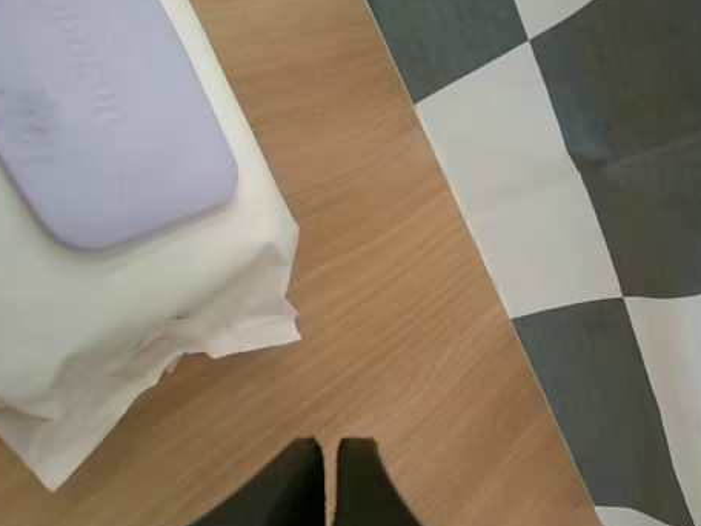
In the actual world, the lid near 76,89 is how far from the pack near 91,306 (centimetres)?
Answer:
~6.2 centimetres
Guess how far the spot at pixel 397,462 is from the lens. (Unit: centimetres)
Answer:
~31.7 centimetres
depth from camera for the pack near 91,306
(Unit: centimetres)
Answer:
~17.6 centimetres
